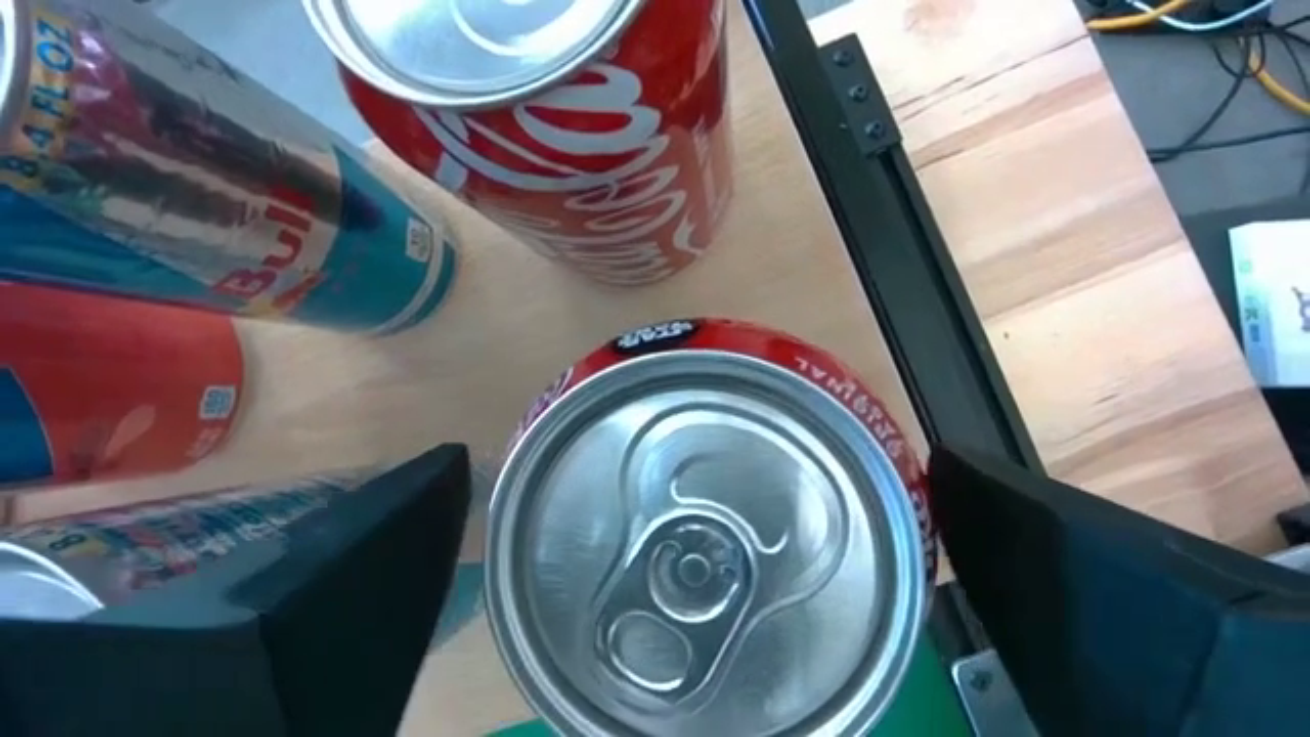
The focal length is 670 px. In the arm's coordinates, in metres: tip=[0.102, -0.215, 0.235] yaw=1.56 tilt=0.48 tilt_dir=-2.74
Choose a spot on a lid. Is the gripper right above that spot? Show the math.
Lid: pixel (443, 52)
Spot straight below the gripper: (716, 482)
Offset right in the image ≈ -0.035 m
Offset up in the image ≈ 0.061 m
Image right, in the arm's axes = (cos(yaw), sin(yaw)) = (cos(1.56), sin(1.56)) = (0.011, 1.000)
Image up, in the arm's axes = (-sin(yaw), cos(yaw)) = (-1.000, 0.011)
Move = offset right × image right + offset up × image up = -0.035 × (0.011, 1.000) + 0.061 × (-1.000, 0.011) = (-0.061, -0.034) m
Target = tip + move = (0.102, -0.215) + (-0.061, -0.034) = (0.041, -0.249) m
Length of the move = √((-0.061)² + (-0.034)²) = 0.070 m
Lined up (within 0.02 m)? 0.070 ≥ 0.02, so no
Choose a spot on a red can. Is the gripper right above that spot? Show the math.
Red can: pixel (553, 111)
Spot straight below the gripper: (716, 482)
Offset right in the image ≈ -0.021 m
Offset up in the image ≈ 0.055 m
Image right, in the arm's axes = (cos(yaw), sin(yaw)) = (cos(1.56), sin(1.56)) = (0.011, 1.000)
Image up, in the arm's axes = (-sin(yaw), cos(yaw)) = (-1.000, 0.011)
Move = offset right × image right + offset up × image up = -0.021 × (0.011, 1.000) + 0.055 × (-1.000, 0.011) = (-0.055, -0.020) m
Target = tip + move = (0.102, -0.215) + (-0.055, -0.020) = (0.047, -0.235) m
Length of the move = √((-0.055)² + (-0.020)²) = 0.059 m
Lined up (within 0.02 m)? 0.059 ≥ 0.02, so no
